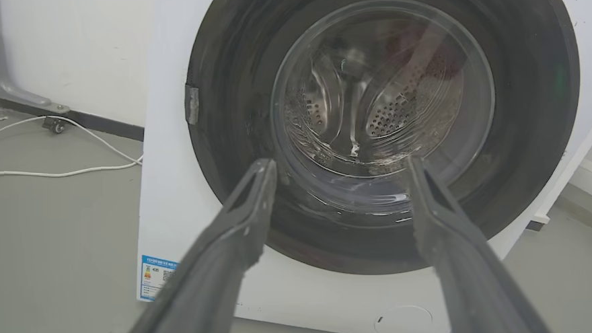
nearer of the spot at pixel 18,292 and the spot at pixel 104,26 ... the spot at pixel 18,292
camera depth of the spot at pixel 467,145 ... 458 millimeters
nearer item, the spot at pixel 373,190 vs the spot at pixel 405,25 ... the spot at pixel 405,25
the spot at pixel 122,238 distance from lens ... 809 millimeters
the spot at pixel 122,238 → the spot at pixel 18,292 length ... 197 millimeters
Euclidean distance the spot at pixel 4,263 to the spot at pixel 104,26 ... 653 millimeters
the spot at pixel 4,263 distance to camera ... 703 millimeters
